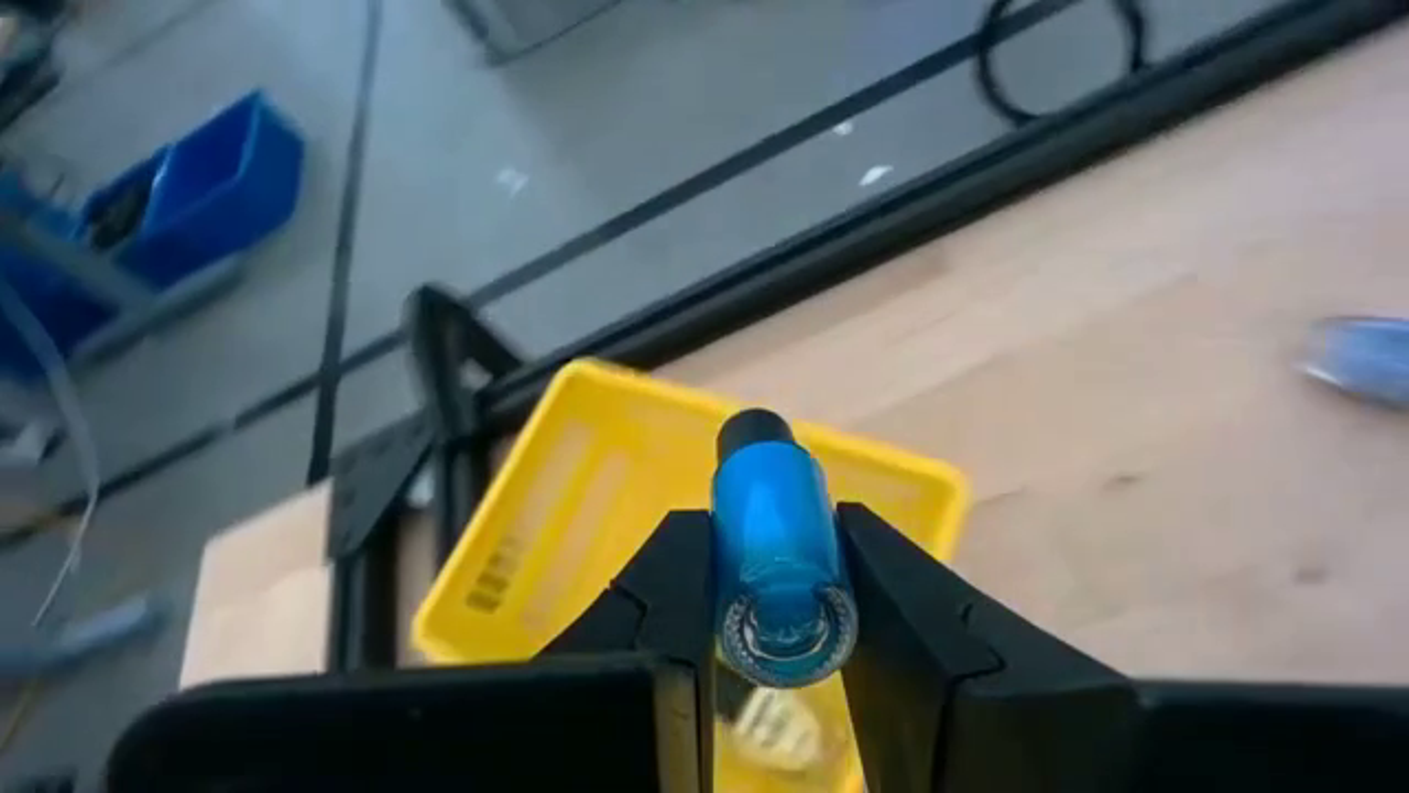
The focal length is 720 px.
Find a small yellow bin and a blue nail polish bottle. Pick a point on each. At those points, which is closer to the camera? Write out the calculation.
Small yellow bin: at (580, 509), depth ≈ 28.1 cm
Blue nail polish bottle: at (778, 551), depth ≈ 8.6 cm
Depths: 8.6 < 28.1
Answer: blue nail polish bottle
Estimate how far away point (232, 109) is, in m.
2.456
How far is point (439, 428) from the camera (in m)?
0.322
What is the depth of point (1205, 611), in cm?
20.3
